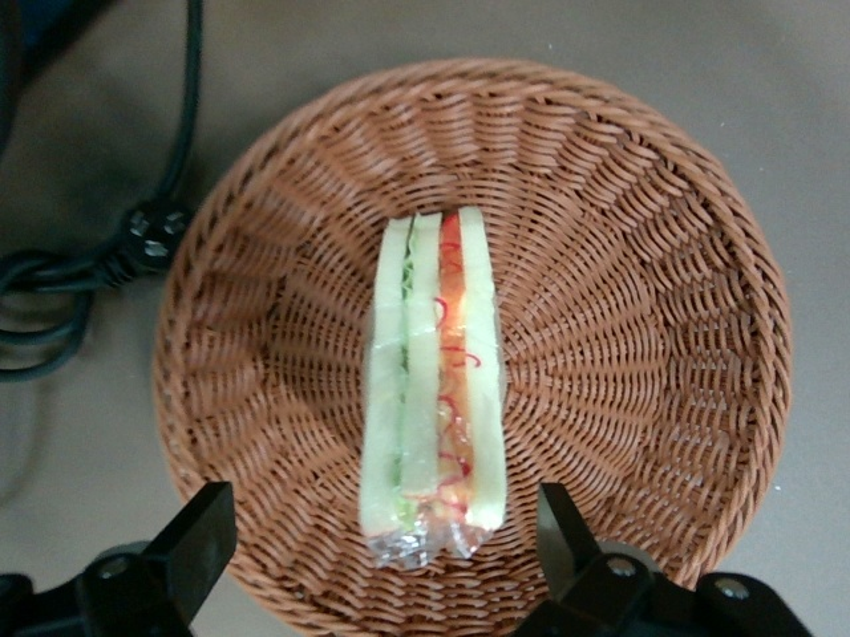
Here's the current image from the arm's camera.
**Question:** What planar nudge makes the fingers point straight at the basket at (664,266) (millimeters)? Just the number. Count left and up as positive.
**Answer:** -134, 65

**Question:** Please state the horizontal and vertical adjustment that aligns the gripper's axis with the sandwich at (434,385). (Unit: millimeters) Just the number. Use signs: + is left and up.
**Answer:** -15, 25

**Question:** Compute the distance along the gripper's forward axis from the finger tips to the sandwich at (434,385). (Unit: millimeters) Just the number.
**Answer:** 31

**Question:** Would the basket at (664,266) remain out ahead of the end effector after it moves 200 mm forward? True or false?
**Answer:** False

